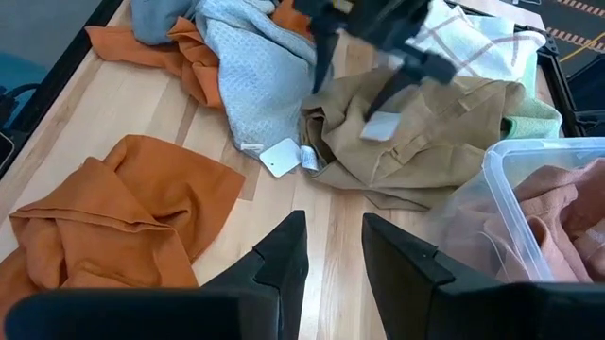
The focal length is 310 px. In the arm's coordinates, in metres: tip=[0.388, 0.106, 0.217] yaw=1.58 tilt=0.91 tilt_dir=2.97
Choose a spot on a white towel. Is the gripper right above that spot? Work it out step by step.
White towel: at (266, 55)
Spot straight below the gripper: (264, 302)
Offset right in the picture ≈ -0.025 m
Offset up in the picture ≈ 0.259 m
Picture right, in the arm's axes = (cos(yaw), sin(yaw)) = (cos(1.58), sin(1.58)) = (-0.009, 1.000)
Picture up, in the arm's axes = (-sin(yaw), cos(yaw)) = (-1.000, -0.009)
Move = offset right × picture right + offset up × picture up = -0.025 × (-0.009, 1.000) + 0.259 × (-1.000, -0.009) = (-0.259, -0.027) m
Goal = tip + move = (0.388, 0.106) + (-0.259, -0.027) = (0.129, 0.079) m
Length of the move = √((-0.259)² + (-0.027)²) = 0.260 m
Lined up (within 0.02 m)? 0.260 ≥ 0.02, so no
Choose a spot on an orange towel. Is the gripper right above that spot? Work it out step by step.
Orange towel: at (118, 230)
Spot straight below the gripper: (264, 302)
Offset right in the picture ≈ -0.131 m
Offset up in the picture ≈ 0.046 m
Picture right, in the arm's axes = (cos(yaw), sin(yaw)) = (cos(1.58), sin(1.58)) = (-0.009, 1.000)
Picture up, in the arm's axes = (-sin(yaw), cos(yaw)) = (-1.000, -0.009)
Move = offset right × picture right + offset up × picture up = -0.131 × (-0.009, 1.000) + 0.046 × (-1.000, -0.009) = (-0.045, -0.131) m
Goal = tip + move = (0.388, 0.106) + (-0.045, -0.131) = (0.343, -0.025) m
Length of the move = √((-0.045)² + (-0.131)²) = 0.139 m
Lined up (within 0.02 m)? 0.139 ≥ 0.02, so no
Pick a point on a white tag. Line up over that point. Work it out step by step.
White tag: at (280, 157)
Spot straight below the gripper: (264, 302)
Offset right in the picture ≈ 0.006 m
Offset up in the picture ≈ 0.157 m
Picture right, in the arm's axes = (cos(yaw), sin(yaw)) = (cos(1.58), sin(1.58)) = (-0.009, 1.000)
Picture up, in the arm's axes = (-sin(yaw), cos(yaw)) = (-1.000, -0.009)
Move = offset right × picture right + offset up × picture up = 0.006 × (-0.009, 1.000) + 0.157 × (-1.000, -0.009) = (-0.157, 0.005) m
Goal = tip + move = (0.388, 0.106) + (-0.157, 0.005) = (0.231, 0.111) m
Length of the move = √((-0.157)² + 0.005²) = 0.157 m
Already lined up (within 0.02 m)? 0.157 ≥ 0.02, so no
